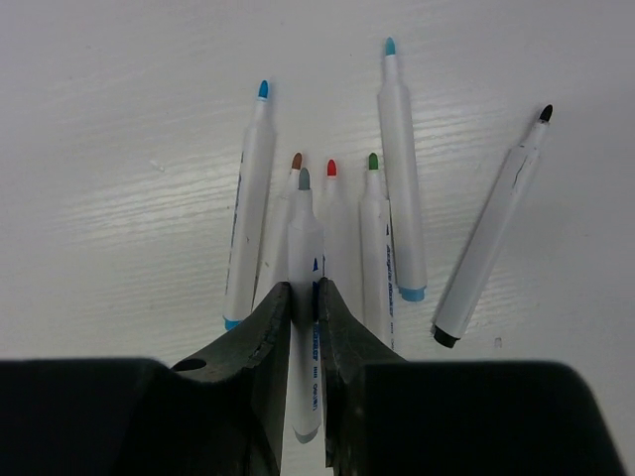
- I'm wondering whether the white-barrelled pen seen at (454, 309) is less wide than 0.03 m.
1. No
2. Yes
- 2
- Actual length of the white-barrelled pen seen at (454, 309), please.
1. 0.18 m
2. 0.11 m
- 2
